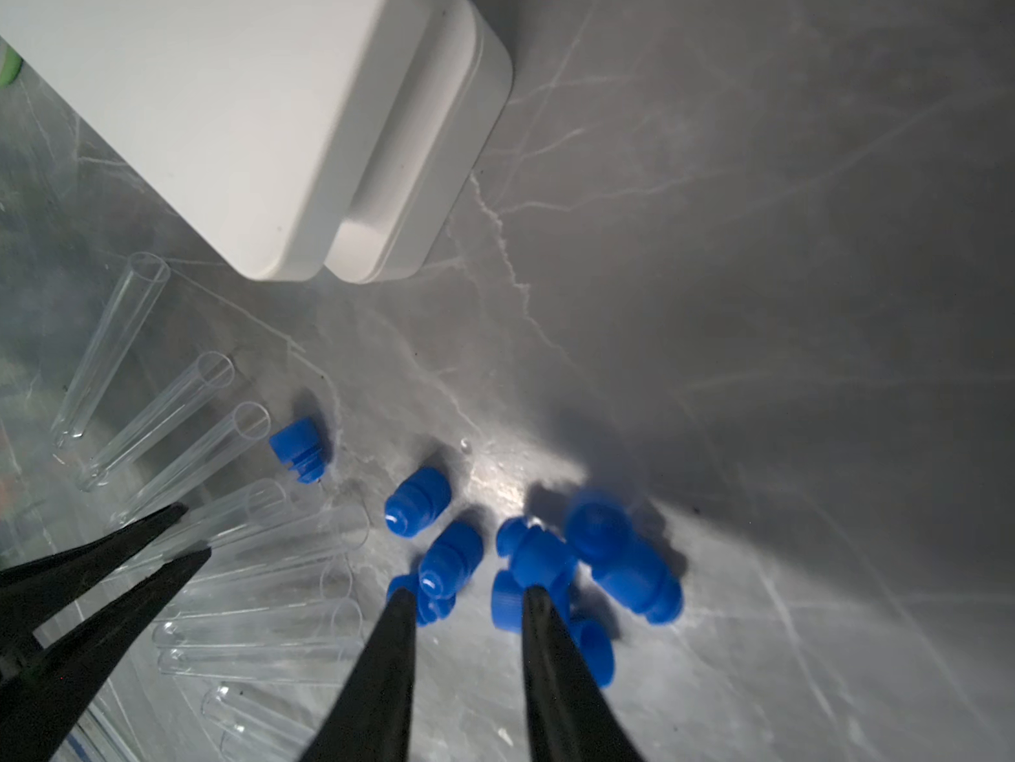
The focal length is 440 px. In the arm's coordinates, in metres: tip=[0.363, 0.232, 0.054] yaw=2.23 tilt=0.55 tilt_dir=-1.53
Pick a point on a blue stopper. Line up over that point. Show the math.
Blue stopper: at (420, 499)
Where the gripper would land: (512, 534)
Error right in the image ≈ -0.026 m
Error up in the image ≈ 0.007 m
Image right, in the arm's axes = (cos(yaw), sin(yaw)) = (cos(2.23), sin(2.23)) = (-0.612, 0.790)
Image up, in the arm's axes = (-sin(yaw), cos(yaw)) = (-0.790, -0.612)
Move = error right × image right + error up × image up = -0.026 × (-0.612, 0.790) + 0.007 × (-0.790, -0.612) = (0.010, -0.025) m
Target = tip + move = (0.363, 0.232) + (0.010, -0.025) = (0.373, 0.207) m
Distance to move = √(0.010² + (-0.025)²) = 0.027 m
Lined up before the move (within 0.02 m)? 0.027 ≥ 0.02, so no
